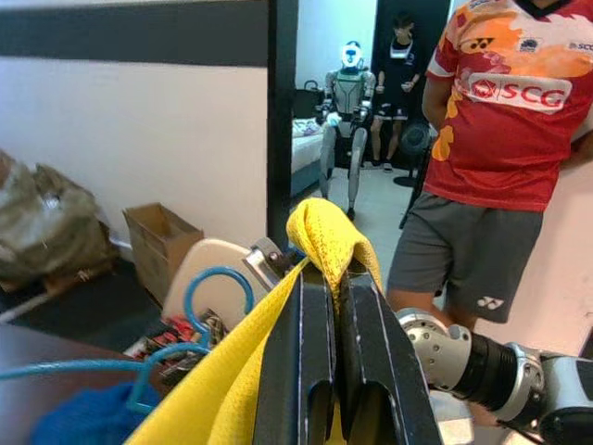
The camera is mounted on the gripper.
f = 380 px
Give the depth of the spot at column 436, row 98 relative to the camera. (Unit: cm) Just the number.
111.2
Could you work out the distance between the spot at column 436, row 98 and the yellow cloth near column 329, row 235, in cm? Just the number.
115.7
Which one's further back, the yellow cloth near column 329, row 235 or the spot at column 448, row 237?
spot at column 448, row 237
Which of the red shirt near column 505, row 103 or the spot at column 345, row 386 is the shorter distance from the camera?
spot at column 345, row 386
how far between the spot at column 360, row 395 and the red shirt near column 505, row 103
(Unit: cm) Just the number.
103.6
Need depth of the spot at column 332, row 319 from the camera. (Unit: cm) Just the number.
7.8
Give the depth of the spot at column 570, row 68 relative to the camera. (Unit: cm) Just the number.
84.2
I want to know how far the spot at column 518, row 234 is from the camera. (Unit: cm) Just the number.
95.8
